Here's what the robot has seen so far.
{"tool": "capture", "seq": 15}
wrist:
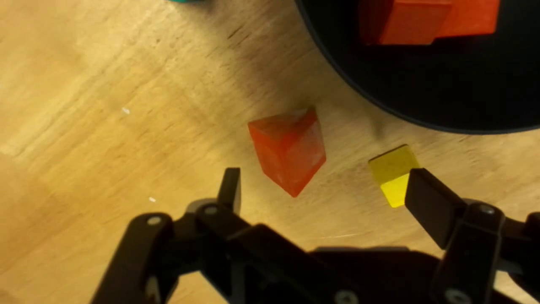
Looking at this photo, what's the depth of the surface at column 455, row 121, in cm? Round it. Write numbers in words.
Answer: thirteen centimetres
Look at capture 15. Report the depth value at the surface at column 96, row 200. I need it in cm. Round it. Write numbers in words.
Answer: twenty-five centimetres
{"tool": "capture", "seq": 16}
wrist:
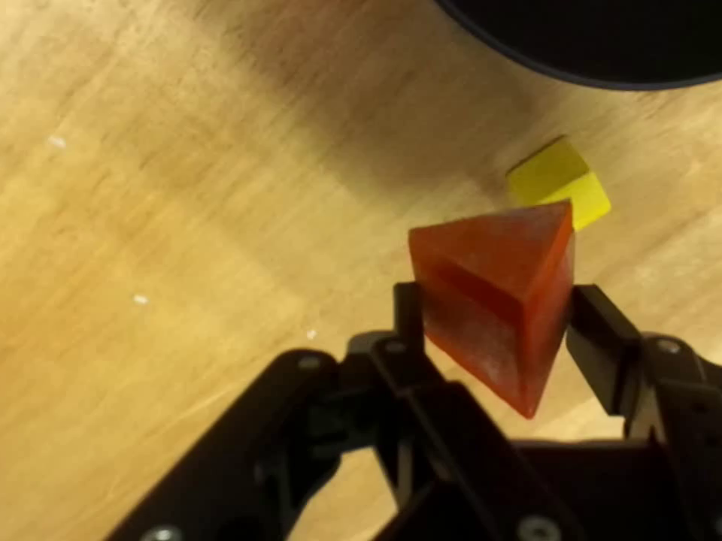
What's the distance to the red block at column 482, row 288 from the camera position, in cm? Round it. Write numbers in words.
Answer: thirteen centimetres
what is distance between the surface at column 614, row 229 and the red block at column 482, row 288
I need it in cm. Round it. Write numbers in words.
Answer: fourteen centimetres
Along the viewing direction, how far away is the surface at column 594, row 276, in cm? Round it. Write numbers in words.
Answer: twenty-five centimetres
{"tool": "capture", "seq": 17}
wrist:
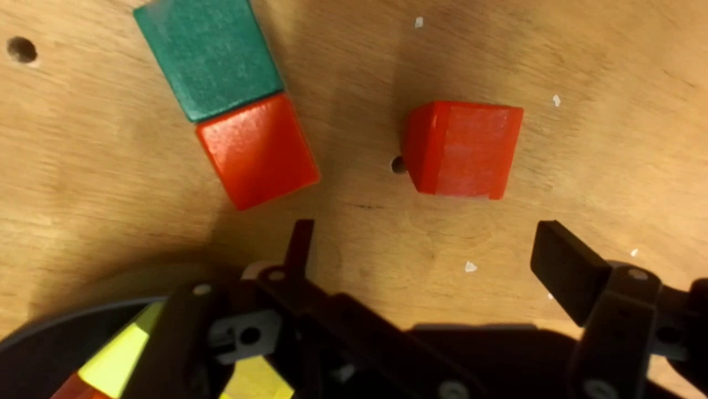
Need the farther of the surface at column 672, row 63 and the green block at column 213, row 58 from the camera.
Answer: the surface at column 672, row 63
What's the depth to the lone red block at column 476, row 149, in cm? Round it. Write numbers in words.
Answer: sixteen centimetres
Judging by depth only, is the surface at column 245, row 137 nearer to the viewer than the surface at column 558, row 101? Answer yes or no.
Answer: yes
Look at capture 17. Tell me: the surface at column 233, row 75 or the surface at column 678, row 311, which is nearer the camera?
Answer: the surface at column 678, row 311
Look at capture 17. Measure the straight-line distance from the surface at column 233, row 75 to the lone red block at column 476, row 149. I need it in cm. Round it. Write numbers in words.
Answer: ten centimetres
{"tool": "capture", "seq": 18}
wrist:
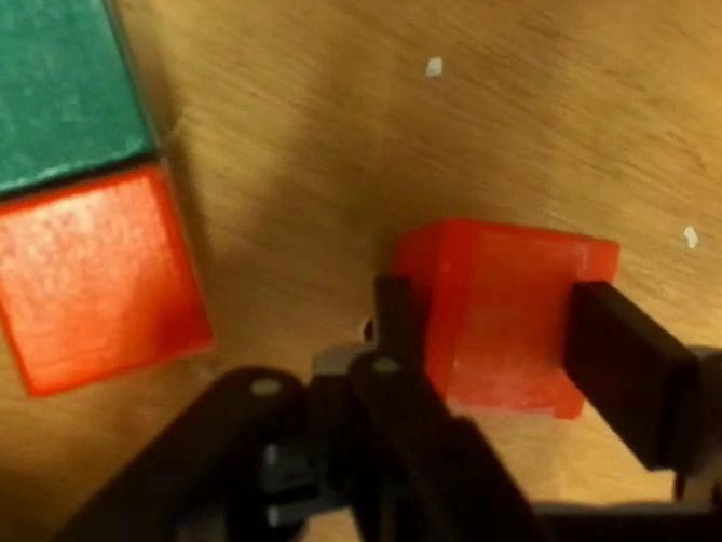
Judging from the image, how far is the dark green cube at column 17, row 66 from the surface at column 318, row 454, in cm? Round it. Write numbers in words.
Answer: nine centimetres
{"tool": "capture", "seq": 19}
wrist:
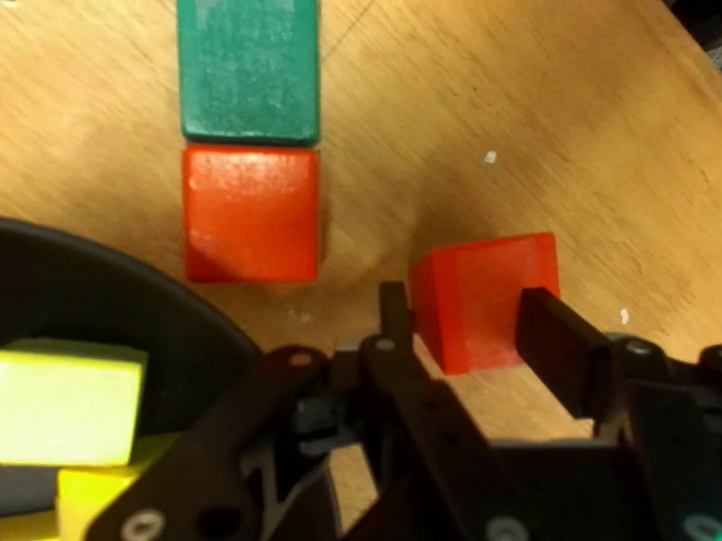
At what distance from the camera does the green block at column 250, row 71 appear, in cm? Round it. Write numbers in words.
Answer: fifteen centimetres
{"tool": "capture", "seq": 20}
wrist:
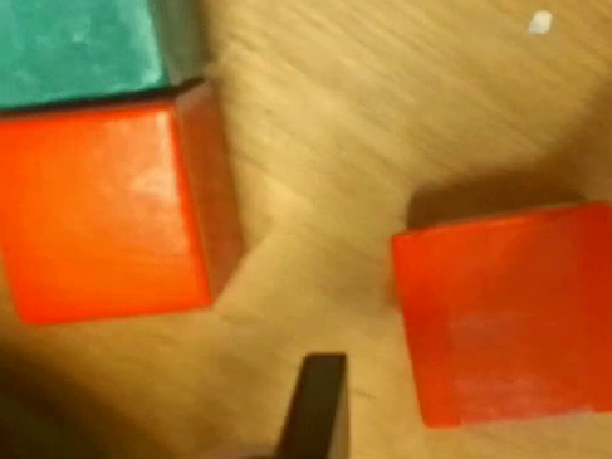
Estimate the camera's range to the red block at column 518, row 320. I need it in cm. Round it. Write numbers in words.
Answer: sixteen centimetres
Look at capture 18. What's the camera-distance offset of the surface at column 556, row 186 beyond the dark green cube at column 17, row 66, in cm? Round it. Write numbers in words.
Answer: six centimetres
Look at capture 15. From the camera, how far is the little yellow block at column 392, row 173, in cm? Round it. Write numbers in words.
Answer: twenty centimetres
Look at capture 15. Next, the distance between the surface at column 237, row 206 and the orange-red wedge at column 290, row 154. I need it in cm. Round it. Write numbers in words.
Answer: five centimetres
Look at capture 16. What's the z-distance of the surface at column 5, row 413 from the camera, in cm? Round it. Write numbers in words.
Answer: twenty-nine centimetres
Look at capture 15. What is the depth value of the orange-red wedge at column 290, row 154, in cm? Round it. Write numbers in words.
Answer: eighteen centimetres
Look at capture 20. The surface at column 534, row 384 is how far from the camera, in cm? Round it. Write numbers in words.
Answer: sixteen centimetres
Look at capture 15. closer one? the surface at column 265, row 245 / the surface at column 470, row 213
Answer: the surface at column 265, row 245
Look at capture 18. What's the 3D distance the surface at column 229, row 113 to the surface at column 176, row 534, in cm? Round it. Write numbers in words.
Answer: eleven centimetres
